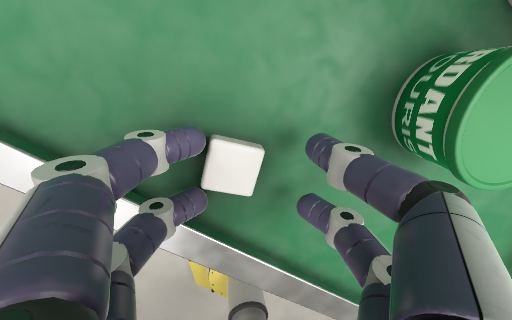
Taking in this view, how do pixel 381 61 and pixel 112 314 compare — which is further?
pixel 381 61

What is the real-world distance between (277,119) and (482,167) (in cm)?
16.8

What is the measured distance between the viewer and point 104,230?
0.262 feet

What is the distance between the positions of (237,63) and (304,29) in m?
0.062

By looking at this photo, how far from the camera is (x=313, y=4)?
0.598ft

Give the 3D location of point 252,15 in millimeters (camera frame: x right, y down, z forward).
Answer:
(-3, -114, 178)

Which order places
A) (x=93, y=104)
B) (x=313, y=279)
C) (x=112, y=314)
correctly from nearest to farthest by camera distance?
(x=112, y=314) → (x=93, y=104) → (x=313, y=279)

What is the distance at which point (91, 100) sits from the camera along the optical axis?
7.18 inches

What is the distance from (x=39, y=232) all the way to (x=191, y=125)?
5.10 inches

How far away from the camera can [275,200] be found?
245 millimetres

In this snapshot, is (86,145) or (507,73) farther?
(86,145)

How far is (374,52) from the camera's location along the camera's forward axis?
20.4 centimetres

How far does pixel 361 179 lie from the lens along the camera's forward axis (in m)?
0.131

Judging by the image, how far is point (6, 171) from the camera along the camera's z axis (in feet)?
0.574

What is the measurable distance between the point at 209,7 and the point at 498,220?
45.0 centimetres

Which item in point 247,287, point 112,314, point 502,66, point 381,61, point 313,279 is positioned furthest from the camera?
point 247,287

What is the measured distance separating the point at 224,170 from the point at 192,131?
0.046 metres

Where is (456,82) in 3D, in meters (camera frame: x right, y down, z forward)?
(0.151, -0.058, 0.170)

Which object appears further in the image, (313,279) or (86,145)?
(313,279)

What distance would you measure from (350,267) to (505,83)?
0.163 m

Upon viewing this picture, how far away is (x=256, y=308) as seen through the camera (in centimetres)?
94.1

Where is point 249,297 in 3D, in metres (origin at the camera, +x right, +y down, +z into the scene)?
(-0.028, 0.590, 0.967)

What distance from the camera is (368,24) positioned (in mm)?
194
